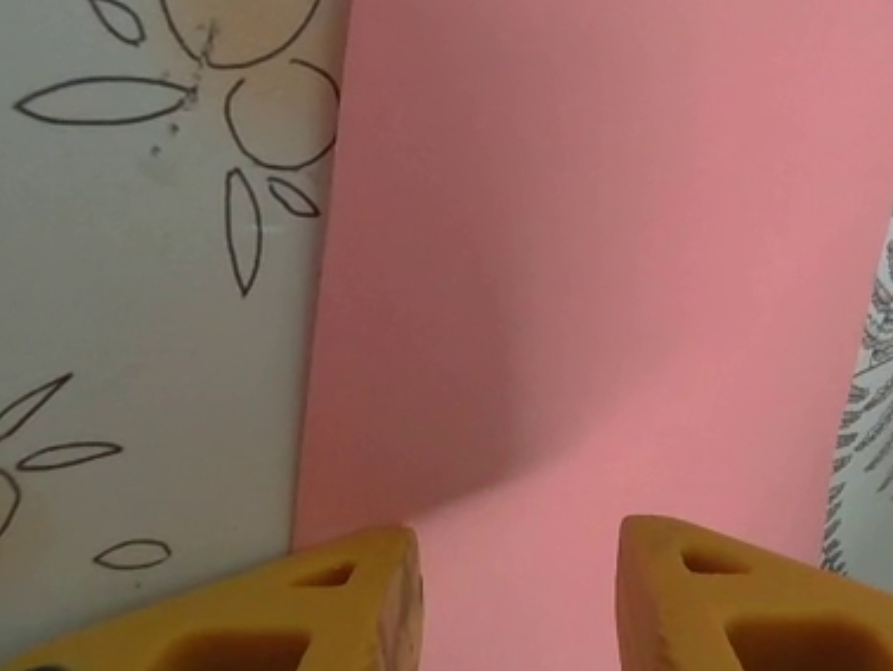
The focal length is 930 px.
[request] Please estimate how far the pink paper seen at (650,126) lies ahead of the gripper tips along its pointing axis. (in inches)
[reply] Along the gripper's pointing direction, the pink paper seen at (650,126) lies ahead of the fingertips by 1.0 in.
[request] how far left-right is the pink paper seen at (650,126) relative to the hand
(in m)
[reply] The left-right offset of the pink paper seen at (650,126) with respect to the end effector is 0.014 m right.
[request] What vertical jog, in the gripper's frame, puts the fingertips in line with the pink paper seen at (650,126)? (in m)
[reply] The up/down move of the end effector in its own frame that lines it up with the pink paper seen at (650,126) is 0.038 m up.
